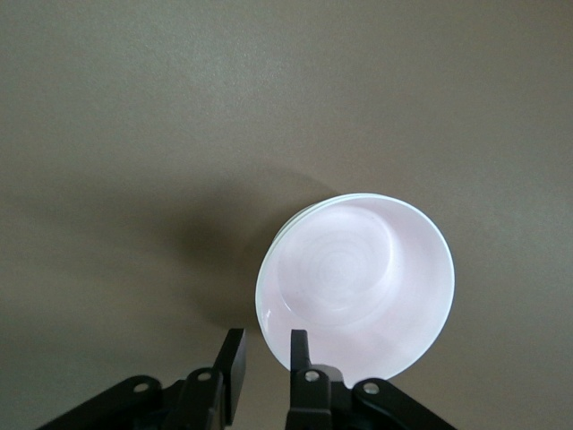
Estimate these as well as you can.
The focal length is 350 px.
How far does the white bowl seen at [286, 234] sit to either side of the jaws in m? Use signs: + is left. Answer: -0.008
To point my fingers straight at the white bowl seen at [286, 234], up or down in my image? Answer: up
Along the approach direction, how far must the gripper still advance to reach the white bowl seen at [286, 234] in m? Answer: 0.051
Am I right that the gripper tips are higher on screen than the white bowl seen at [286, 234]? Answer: no
